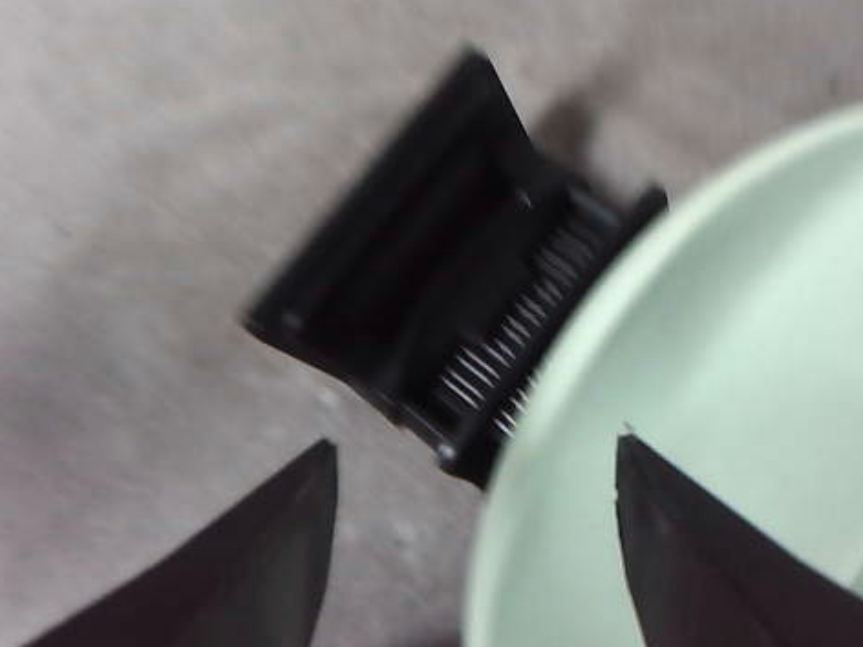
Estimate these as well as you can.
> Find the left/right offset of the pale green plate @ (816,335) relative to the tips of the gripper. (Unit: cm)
right: 8.3 centimeters
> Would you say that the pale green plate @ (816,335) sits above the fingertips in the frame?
yes
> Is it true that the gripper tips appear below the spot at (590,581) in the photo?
no
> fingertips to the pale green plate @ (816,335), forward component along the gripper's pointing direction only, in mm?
77 millimeters
